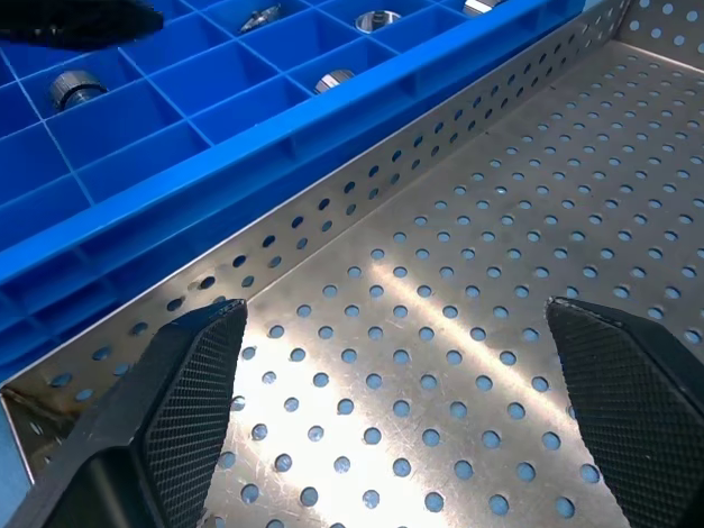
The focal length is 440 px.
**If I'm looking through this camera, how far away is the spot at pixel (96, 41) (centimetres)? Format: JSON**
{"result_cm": 16.7}

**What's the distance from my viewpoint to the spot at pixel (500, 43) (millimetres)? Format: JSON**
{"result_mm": 269}

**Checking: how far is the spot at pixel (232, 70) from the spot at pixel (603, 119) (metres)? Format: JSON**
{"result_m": 0.245}

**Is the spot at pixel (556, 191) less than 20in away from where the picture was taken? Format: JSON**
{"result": true}

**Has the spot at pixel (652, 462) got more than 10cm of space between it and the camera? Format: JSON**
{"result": false}

